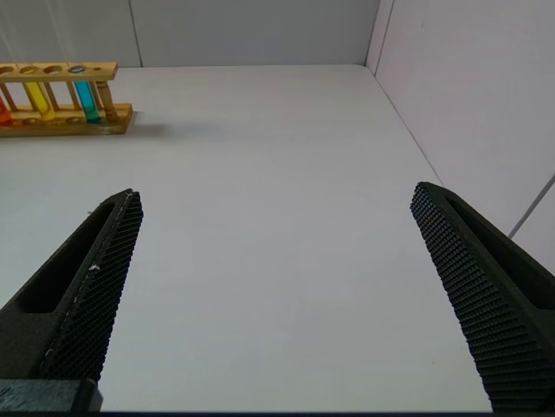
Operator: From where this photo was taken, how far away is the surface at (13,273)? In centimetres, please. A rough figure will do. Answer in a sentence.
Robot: The distance from the camera to the surface at (13,273) is 29cm.
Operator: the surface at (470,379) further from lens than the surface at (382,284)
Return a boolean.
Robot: False
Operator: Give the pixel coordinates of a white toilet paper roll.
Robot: I don't see a white toilet paper roll.
